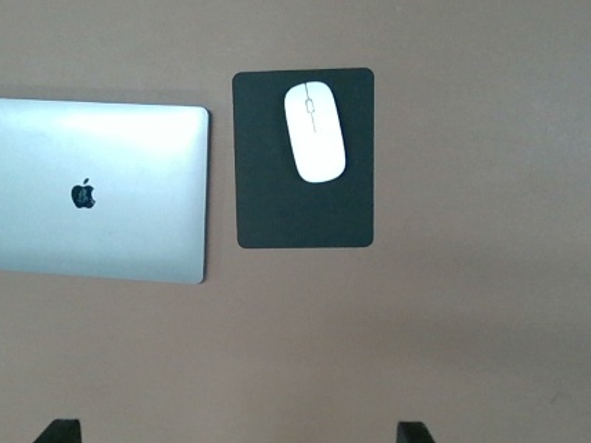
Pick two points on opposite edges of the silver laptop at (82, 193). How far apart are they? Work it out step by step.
Actual size ~ 20.9 cm
Edge pixels: (79, 274), (86, 103)
Size in pixels = sqrt((86 - 79)**2 + (274 - 103)**2) = 171 px
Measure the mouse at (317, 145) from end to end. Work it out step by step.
Actual size ~ 11.2 cm
Edge pixels: (306, 83), (324, 181)
Size in pixels = sqrt((324 - 306)**2 + (181 - 83)**2) = 100 px
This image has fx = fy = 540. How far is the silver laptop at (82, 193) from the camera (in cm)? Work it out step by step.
Distance = focal length * actual size / size in pixels = 540 * 20.9 / 171 = 66.0 cm
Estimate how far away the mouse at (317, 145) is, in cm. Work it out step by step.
Distance = focal length * actual size / size in pixels = 540 * 11.2 / 100 = 60.5 cm
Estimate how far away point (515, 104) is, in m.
0.61
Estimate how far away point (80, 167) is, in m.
0.65
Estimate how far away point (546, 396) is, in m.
0.66
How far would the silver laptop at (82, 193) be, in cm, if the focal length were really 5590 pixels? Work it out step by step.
Distance = focal length * actual size / size in pixels = 5590 * 20.9 / 171 = 683.2 cm
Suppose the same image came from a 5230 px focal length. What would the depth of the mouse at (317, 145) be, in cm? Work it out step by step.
Distance = focal length * actual size / size in pixels = 5230 * 11.2 / 100 = 585.8 cm
